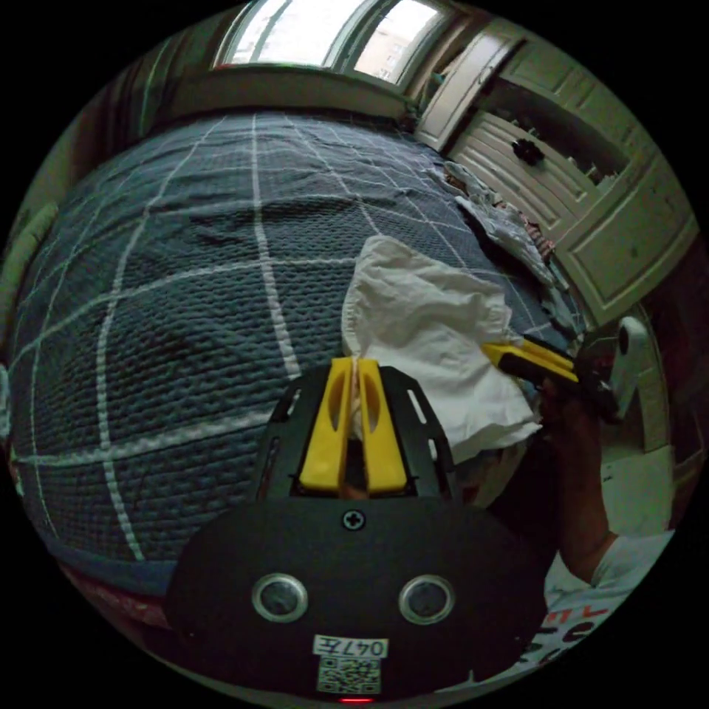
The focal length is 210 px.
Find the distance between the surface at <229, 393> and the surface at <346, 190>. 48.2cm.
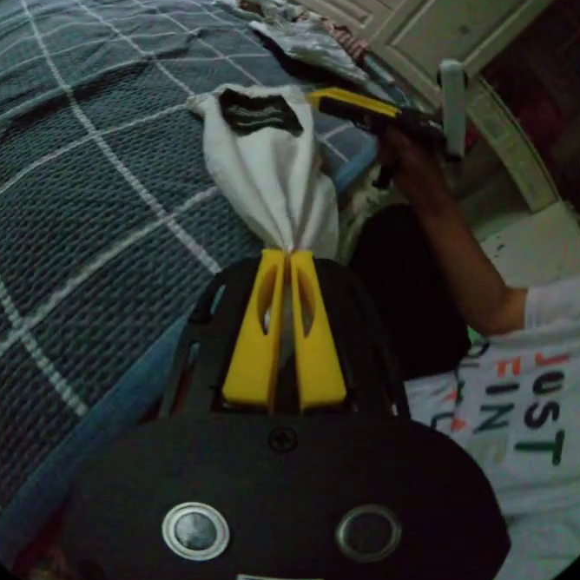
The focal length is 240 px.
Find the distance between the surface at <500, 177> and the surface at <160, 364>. 207.2cm.
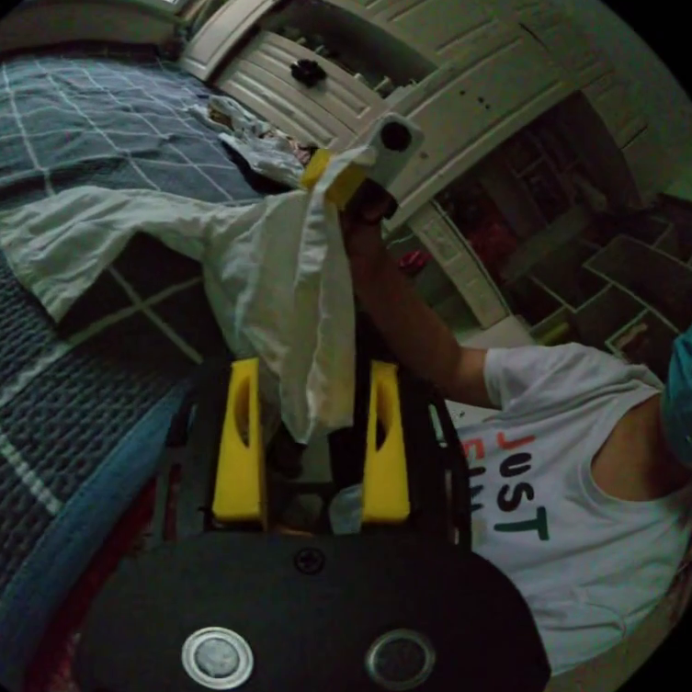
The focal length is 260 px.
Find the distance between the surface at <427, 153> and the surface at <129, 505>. 172.5cm.
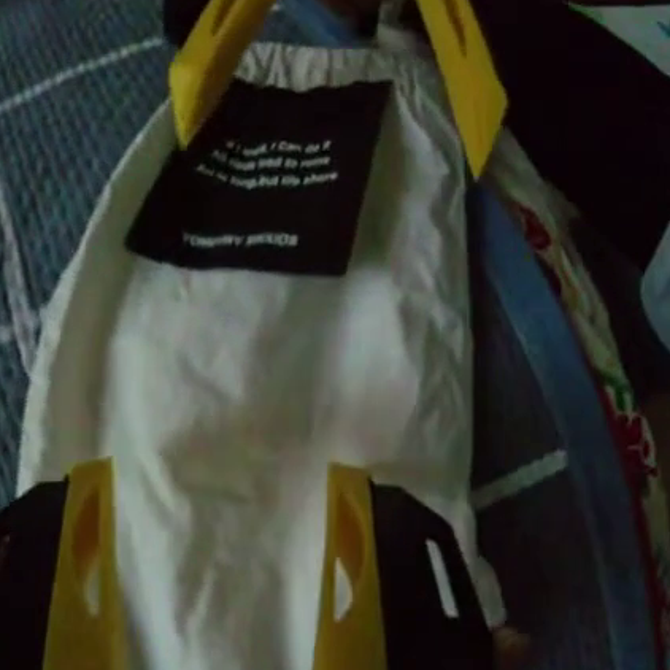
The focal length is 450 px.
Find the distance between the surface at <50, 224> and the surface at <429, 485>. 28.1cm.
